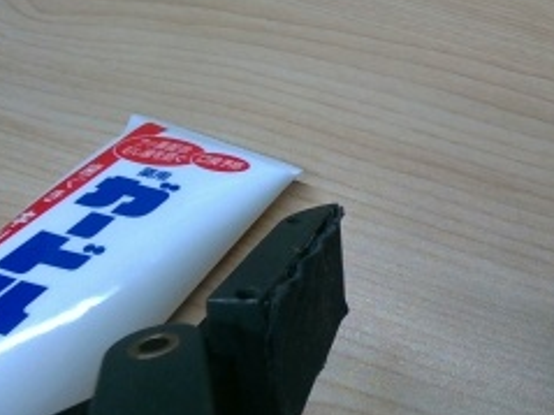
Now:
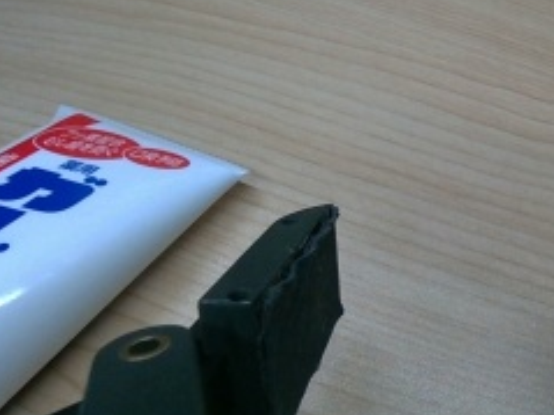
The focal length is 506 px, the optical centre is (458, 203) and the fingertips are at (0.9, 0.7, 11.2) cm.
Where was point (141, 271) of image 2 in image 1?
[213, 266]
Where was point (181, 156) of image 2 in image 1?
[242, 159]
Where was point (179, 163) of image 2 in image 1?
[240, 166]
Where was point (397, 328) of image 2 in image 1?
[445, 314]
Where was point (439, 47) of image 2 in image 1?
[475, 38]
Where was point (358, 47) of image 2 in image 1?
[397, 42]
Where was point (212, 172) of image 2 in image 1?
[269, 173]
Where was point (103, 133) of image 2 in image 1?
[171, 140]
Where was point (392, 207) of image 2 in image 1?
[437, 199]
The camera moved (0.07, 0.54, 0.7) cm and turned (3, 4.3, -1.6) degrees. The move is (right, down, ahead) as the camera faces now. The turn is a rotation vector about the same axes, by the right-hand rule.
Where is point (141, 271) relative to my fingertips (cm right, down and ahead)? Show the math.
In image 1: (213, 266)
Lens distortion: small
Without the rotation = (213, 266) rotated by (-3, -4.3, 1.6) degrees = (160, 288)
Shift in x = 160 - 141 = 19 px
Pixels from centre = 160 - 458 = -298 px
Depth = (focal length · move right - pixels from centre · move ahead) / shift = (506 · 0.07 - (-298) · 0.7) / 19 = (35.42 - (-208.6)) / 19 = 244.02 / 19 = 12.8 cm
Right of the camera = (x - centre x) · depth / focal length = (141 - 458) · 12.8 / 506 = -8.0 cm
Down from the camera = (y - centre y) · depth / focal length = (271 - 203) · 12.8 / 506 = 1.7 cm
Offset = (right, down, depth) - fingertips = (-8.0, 1.7, 12.8) - (0.9, 0.7, 11.2) = (-8.9, 1.0, 1.6) cm
Between the fingers? no
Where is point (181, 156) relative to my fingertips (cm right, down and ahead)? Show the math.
In image 1: (242, 159)
Lens distortion: small
Without the rotation = (242, 159) rotated by (-3, -4.3, 1.6) degrees = (197, 178)
Shift in y = 178 - 156 = 22 px
Pixels from centre = 178 - 203 = -25 px
Depth = (focal length · move down - pixels from centre · move ahead) / shift = (506 · 0.54 - (-25) · 0.7) / 22 = (273.24 - (-17.5)) / 22 = 290.74 / 22 = 13.2 cm
Right of the camera = (x - centre x) · depth / focal length = (181 - 458) · 13.2 / 506 = -7.2 cm
Down from the camera = (y - centre y) · depth / focal length = (156 - 203) · 13.2 / 506 = -1.2 cm
Offset = (right, down, depth) - fingertips = (-7.2, -1.2, 13.2) - (0.9, 0.7, 11.2) = (-8.1, -1.9, 2.0) cm
Between the fingers? no
